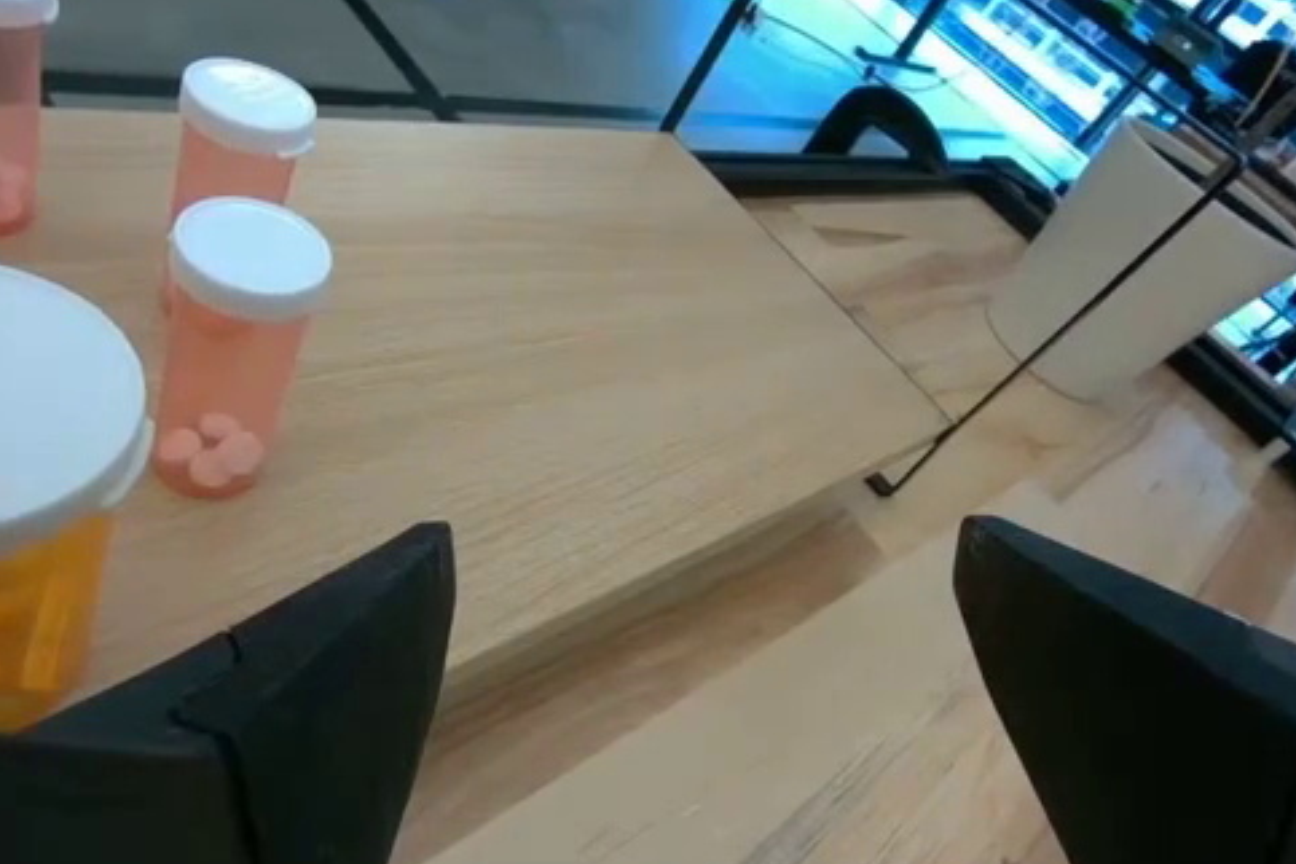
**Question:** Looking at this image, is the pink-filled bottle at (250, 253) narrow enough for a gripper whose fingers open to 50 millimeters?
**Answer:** Yes

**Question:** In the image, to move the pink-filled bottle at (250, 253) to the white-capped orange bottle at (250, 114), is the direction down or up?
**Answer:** Up

